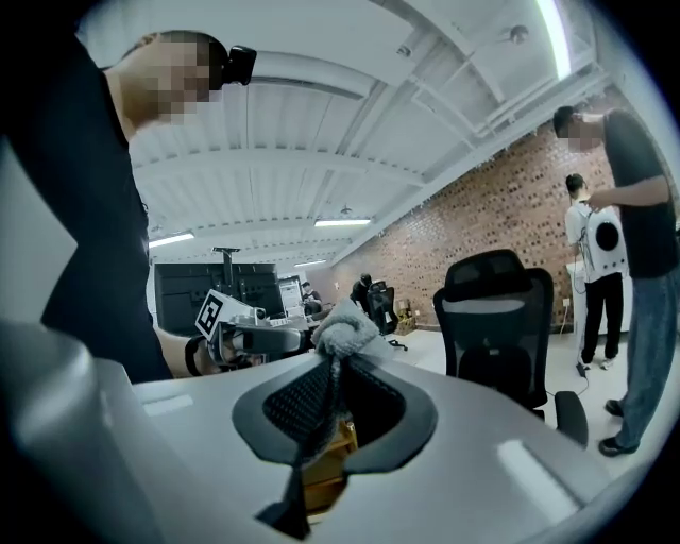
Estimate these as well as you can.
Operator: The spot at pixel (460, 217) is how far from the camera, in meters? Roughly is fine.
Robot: Close to 2.15 meters.
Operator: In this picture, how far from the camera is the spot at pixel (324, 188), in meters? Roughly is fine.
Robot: 2.46 meters.
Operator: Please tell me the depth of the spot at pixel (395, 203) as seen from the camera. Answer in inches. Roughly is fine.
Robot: Its depth is about 128 inches.
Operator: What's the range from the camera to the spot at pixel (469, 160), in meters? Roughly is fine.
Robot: The depth is 1.75 meters.
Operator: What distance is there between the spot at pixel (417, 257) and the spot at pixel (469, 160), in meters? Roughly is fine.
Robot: They're about 1.94 meters apart.
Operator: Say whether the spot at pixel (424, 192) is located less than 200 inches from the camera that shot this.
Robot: Yes
